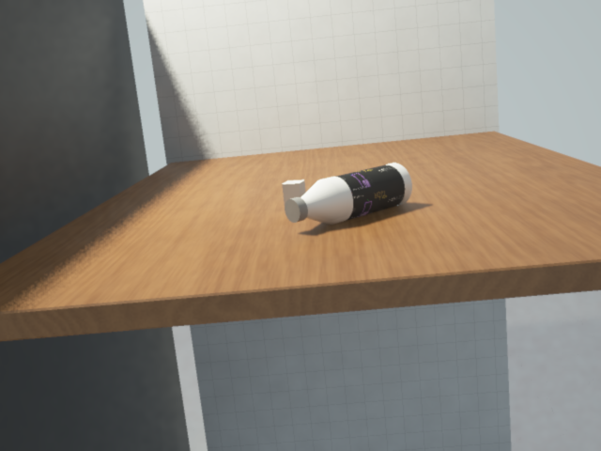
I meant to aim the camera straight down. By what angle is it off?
78 degrees
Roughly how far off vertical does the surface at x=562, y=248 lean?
90 degrees
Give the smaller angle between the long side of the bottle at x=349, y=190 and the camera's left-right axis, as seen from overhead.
40 degrees
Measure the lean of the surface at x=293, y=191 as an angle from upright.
0 degrees
